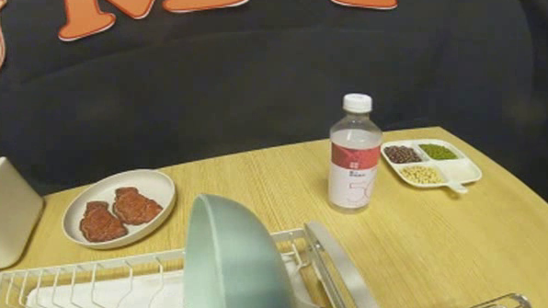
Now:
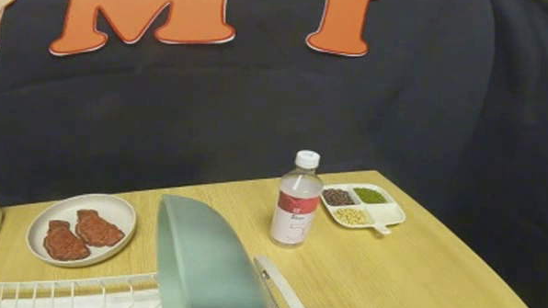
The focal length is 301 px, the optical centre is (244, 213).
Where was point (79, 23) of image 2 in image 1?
[81, 9]
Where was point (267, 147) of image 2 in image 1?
[313, 106]
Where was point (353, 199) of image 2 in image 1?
[420, 156]
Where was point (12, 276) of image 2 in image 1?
[45, 262]
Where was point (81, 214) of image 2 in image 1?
[119, 193]
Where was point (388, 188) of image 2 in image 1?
[457, 144]
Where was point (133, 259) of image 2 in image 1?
[173, 236]
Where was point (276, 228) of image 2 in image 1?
[333, 190]
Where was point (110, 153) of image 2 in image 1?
[146, 129]
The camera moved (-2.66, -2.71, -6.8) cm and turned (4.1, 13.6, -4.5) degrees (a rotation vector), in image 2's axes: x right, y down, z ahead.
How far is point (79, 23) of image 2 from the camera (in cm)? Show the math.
Same point in image 1: (81, 9)
Lens distortion: too large to triangulate
Estimated depth: about 36.9 cm
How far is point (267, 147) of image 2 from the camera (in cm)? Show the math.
Same point in image 1: (313, 106)
Lens distortion: too large to triangulate
Estimated depth: about 65.3 cm
